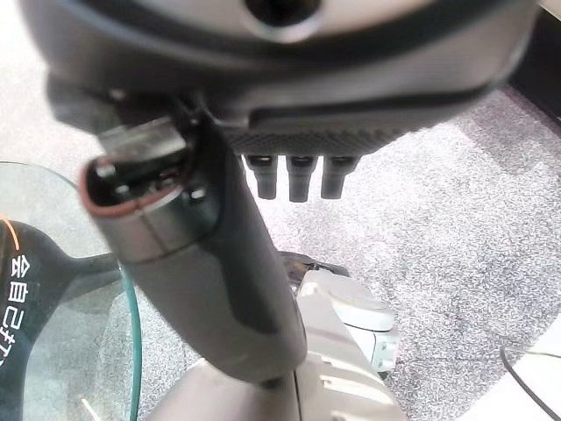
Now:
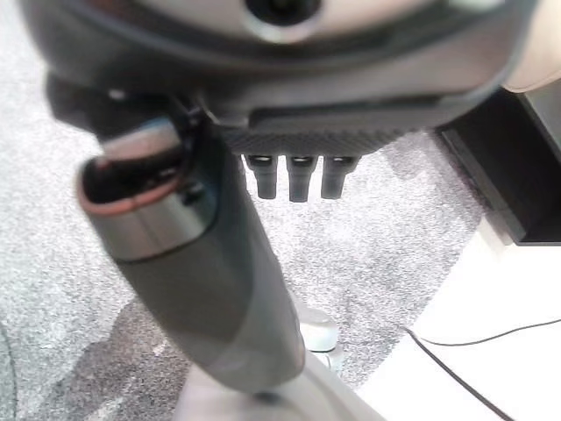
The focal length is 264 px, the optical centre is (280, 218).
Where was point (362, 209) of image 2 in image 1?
[466, 211]
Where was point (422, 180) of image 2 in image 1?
[539, 172]
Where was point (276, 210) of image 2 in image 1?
[372, 218]
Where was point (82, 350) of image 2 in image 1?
hidden
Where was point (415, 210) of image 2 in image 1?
[534, 206]
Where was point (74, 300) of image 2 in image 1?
hidden
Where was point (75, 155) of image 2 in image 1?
hidden
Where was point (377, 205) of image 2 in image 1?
[484, 206]
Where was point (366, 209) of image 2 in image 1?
[471, 210]
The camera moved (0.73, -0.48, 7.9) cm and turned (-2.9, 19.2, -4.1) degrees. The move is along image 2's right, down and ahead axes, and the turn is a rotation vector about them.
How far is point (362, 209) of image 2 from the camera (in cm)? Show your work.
In image 1: (466, 211)
Lens distortion: small
Corrected for the turn = (466, 211) rotated by (2.9, -19.2, 4.1) degrees = (356, 208)
Parallax in x = 356 - 362 = -6 px, too small to triangulate
Depth by eye ≈ 58.5 cm
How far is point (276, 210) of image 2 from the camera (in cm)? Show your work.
In image 1: (372, 218)
Lens distortion: small
Corrected for the turn = (372, 218) rotated by (2.9, -19.2, 4.1) degrees = (280, 208)
Parallax in x = 280 - 276 = 4 px, too small to triangulate
Depth by eye ≈ 54.6 cm
